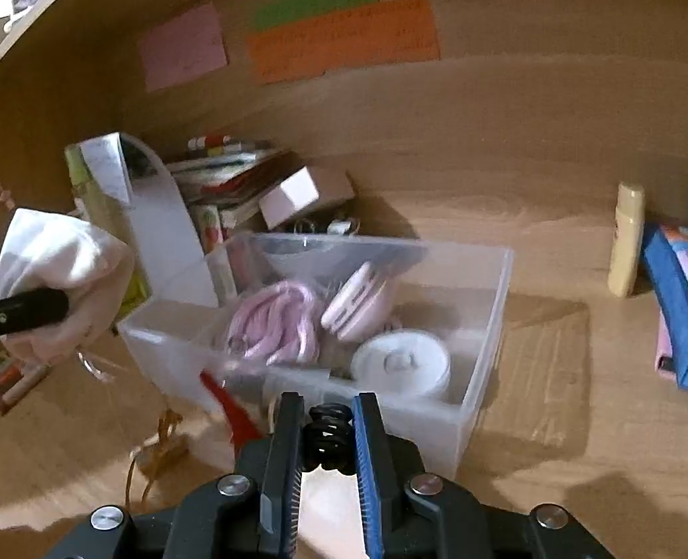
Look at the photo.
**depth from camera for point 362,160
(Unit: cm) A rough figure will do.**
Looks like 42 centimetres.

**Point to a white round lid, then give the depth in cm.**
399,362, 26 centimetres

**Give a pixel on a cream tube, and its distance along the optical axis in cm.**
628,236, 29 centimetres

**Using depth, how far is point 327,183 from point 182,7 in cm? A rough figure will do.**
About 30 centimetres, straight-line.

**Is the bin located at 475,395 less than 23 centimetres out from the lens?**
yes

